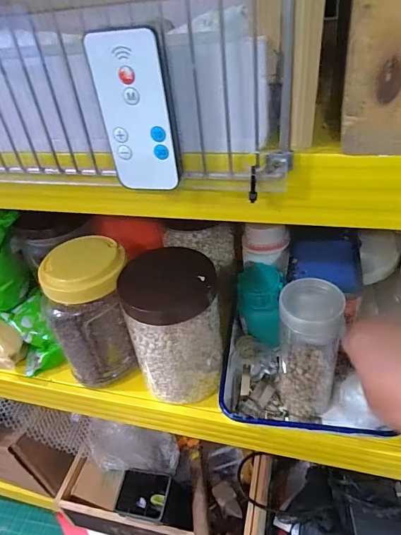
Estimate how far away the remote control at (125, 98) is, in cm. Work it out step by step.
Opposite edges: (118, 29), (146, 190)
True size across the line of sight ≈ 8.7 cm
Size in the image = √((146 - 118)² + (190 - 29)²) = 163 px
Focal length ≈ 400 px
Distance from the camera = focal length × true size / size in the image = 400 × 8.7 / 163 = 21.3 cm
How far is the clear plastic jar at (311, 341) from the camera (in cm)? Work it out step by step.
Opposite edges: (312, 278), (310, 421)
True size across the line of sight ≈ 13.7 cm
Size in the image = √((312 - 310)² + (421 - 278)²) = 143 px
Distance from the camera = focal length × true size / size in the image = 400 × 13.7 / 143 = 38.3 cm
